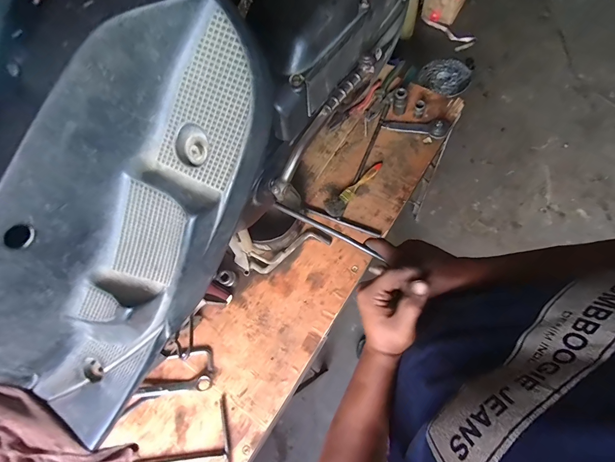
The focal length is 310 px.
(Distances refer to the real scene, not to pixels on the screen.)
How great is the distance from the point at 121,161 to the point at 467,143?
1492 millimetres

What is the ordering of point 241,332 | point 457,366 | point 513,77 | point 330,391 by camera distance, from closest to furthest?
point 457,366 < point 241,332 < point 330,391 < point 513,77

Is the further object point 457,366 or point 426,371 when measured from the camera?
point 426,371

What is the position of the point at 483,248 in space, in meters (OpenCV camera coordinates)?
(0.744, 0.073, 1.261)

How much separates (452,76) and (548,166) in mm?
604

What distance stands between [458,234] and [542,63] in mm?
1004

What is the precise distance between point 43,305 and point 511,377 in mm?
379

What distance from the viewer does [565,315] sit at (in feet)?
0.720

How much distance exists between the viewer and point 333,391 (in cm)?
121.5

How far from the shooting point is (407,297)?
0.327 metres

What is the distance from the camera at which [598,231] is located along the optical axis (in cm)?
122.4

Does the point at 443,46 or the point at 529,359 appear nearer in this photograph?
the point at 529,359

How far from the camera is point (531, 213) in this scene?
1.268m

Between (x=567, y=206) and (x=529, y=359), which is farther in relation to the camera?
(x=567, y=206)

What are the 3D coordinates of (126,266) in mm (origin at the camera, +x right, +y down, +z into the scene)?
(-160, 32, 287)

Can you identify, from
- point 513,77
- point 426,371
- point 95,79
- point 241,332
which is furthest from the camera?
point 513,77

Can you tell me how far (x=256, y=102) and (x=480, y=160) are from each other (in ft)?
4.757

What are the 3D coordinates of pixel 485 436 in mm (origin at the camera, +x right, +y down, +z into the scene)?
(113, 130, 187)

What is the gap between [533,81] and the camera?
150.5 cm

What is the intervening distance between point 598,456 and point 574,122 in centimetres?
186.9

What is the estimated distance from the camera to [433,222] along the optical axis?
4.311ft

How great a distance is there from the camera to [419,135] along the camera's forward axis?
683 mm

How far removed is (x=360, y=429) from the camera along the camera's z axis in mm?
331
